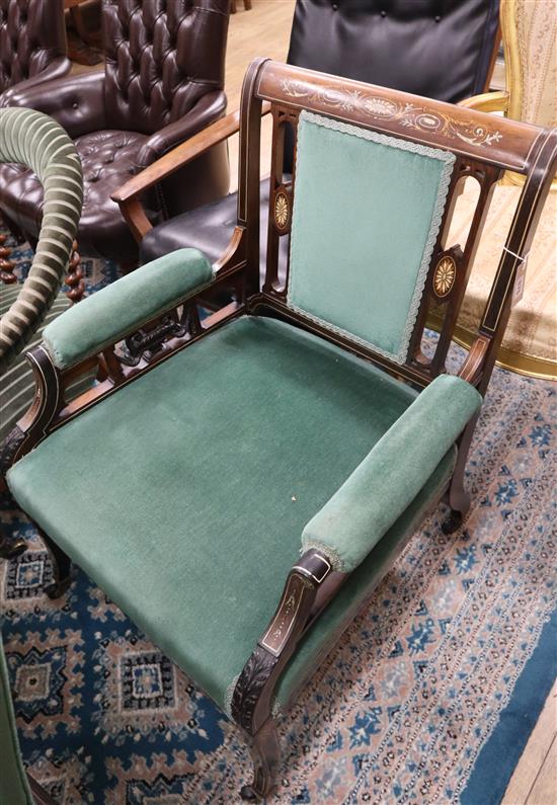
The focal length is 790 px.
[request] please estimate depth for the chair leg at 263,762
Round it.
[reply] 1.03 meters
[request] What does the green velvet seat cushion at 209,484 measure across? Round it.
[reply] 0.47 meters
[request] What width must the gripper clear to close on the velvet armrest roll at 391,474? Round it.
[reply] 0.07 meters
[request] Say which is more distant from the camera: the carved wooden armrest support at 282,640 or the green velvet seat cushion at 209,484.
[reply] The green velvet seat cushion
